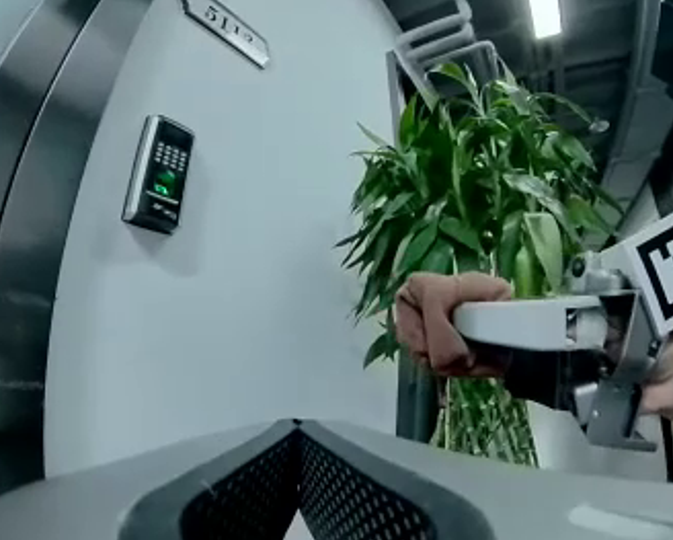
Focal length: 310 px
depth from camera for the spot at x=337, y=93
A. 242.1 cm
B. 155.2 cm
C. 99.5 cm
C
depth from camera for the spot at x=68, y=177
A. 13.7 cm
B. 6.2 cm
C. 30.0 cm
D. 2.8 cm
C
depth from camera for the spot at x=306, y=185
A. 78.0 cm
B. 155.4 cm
A
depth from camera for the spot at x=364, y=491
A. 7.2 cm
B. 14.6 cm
A
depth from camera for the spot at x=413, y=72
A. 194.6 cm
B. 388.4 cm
A
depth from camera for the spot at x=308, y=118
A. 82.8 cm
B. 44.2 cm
A
